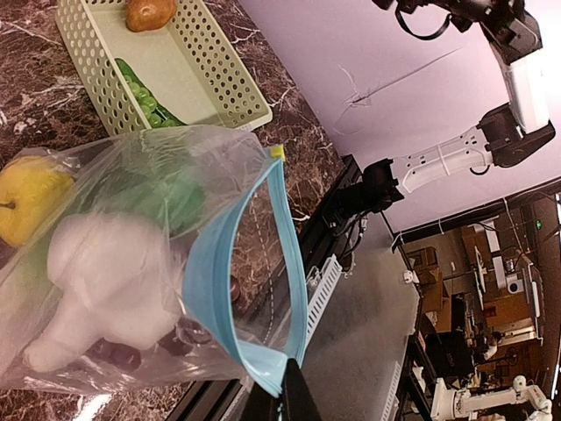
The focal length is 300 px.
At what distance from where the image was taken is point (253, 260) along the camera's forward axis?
41.4 cm

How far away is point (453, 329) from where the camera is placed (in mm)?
2826

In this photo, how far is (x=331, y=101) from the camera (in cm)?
75.5

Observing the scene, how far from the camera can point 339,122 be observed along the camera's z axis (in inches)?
30.57

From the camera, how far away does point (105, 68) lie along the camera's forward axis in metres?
0.250

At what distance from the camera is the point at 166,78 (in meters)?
0.389

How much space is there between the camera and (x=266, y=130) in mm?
539

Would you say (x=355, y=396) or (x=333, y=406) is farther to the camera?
(x=355, y=396)

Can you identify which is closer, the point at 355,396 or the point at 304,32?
the point at 355,396

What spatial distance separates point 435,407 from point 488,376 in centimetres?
399.2

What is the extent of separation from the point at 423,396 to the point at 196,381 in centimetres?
75.2

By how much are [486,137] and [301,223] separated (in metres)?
0.370

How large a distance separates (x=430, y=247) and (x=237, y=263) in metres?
3.031

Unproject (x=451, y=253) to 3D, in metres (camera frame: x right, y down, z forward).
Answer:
(2.310, 0.532, 3.394)

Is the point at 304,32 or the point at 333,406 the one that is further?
the point at 304,32

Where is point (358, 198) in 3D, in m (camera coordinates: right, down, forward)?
(0.175, -0.027, 0.597)

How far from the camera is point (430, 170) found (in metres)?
0.492
